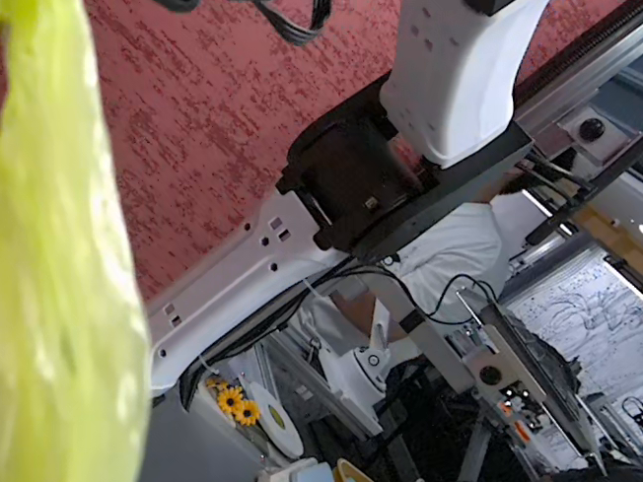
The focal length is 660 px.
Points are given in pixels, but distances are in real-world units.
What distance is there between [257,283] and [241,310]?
0.026 metres

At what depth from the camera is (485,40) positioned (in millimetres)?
316

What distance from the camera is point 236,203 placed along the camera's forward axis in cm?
87.5

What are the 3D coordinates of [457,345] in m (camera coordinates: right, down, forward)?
(0.156, 0.125, 1.006)

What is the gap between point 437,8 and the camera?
31.3cm

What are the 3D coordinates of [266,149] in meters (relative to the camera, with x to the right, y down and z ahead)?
(-0.071, -0.107, 0.851)

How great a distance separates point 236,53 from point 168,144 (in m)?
0.131

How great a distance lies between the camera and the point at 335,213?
477 mm

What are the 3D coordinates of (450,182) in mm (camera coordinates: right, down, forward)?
(70, -35, 464)

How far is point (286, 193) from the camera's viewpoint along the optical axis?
48.9 centimetres

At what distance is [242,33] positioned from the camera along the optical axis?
2.528 ft

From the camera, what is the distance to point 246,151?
2.766 feet

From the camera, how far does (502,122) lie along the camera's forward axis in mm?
436

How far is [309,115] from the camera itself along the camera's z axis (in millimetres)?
845
